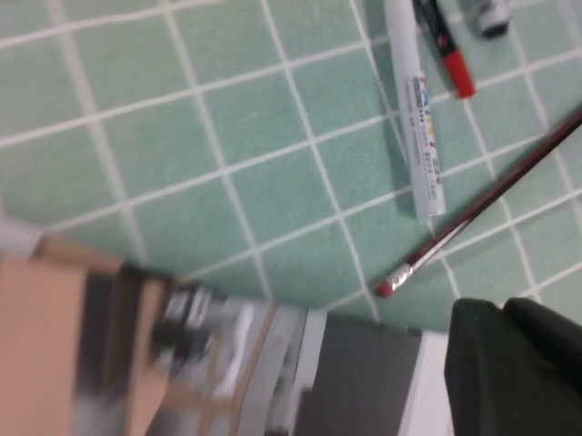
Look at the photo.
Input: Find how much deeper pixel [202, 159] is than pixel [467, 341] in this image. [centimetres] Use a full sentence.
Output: How much farther pixel [202, 159] is than pixel [467, 341] from the camera: 15.4 cm.
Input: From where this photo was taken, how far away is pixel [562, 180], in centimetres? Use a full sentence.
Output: Seen from the camera, pixel [562, 180] lies at a depth of 32.0 cm.
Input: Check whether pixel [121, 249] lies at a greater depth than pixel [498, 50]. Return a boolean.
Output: False
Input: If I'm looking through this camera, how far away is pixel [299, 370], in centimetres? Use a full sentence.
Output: Relative to the camera, pixel [299, 370] sits at a depth of 24.3 cm.
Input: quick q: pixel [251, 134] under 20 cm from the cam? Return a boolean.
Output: False
